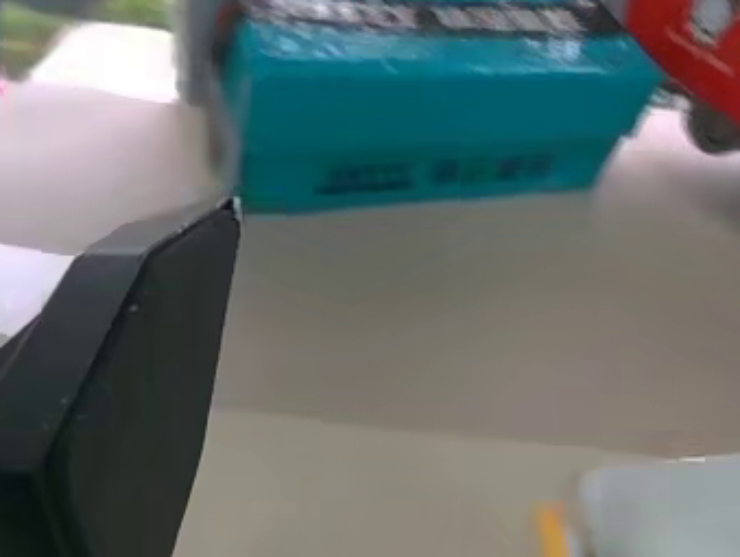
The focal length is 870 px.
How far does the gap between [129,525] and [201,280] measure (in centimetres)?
2.7

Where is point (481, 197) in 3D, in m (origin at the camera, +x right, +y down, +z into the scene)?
(0.057, -0.041, 0.432)

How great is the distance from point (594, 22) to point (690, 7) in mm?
61

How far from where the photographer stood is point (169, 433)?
83 mm

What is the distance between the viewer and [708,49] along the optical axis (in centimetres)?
44.2

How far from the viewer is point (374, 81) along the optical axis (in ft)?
1.21

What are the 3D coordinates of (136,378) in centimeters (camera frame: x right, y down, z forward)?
(-1.9, 0.8, 7.6)

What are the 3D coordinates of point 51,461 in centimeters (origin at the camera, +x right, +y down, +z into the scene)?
(-2.2, 1.3, 6.5)

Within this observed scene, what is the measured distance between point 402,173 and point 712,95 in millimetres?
182

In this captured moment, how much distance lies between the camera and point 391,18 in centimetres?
40.0

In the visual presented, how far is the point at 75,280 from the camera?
7.9 centimetres

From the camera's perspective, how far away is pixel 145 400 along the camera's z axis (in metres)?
0.08

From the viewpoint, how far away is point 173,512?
86mm

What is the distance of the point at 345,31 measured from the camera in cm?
38.5

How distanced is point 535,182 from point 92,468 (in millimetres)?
388

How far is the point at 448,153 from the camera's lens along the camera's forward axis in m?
0.41
